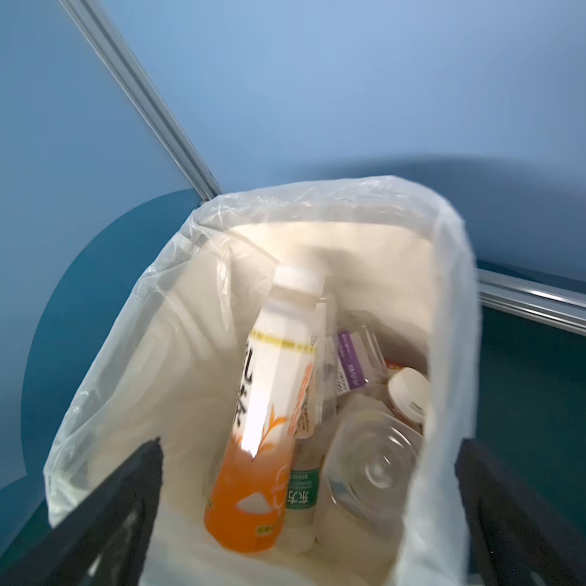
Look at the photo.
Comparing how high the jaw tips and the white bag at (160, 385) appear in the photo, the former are lower.
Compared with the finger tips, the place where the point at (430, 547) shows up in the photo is lower.
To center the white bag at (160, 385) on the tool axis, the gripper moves 12.1cm to the left and 10.9cm down.
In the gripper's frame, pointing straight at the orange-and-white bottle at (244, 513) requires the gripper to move down.
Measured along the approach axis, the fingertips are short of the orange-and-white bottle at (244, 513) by 7.9cm.
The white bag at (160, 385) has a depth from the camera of 27.7cm.
